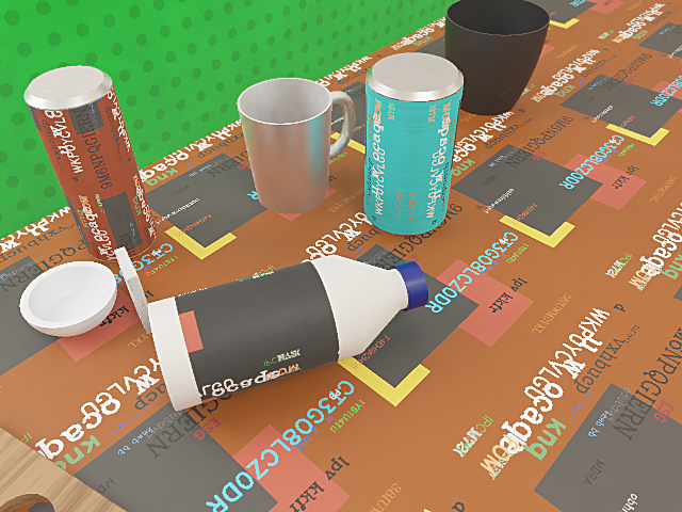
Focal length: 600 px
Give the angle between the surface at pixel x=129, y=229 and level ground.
about 90 deg
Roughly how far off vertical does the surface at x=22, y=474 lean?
about 90 deg
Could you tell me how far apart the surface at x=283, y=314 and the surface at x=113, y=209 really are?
about 0.164 metres
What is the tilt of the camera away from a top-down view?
about 47 deg
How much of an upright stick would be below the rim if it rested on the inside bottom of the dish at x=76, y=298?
about 0.017 metres
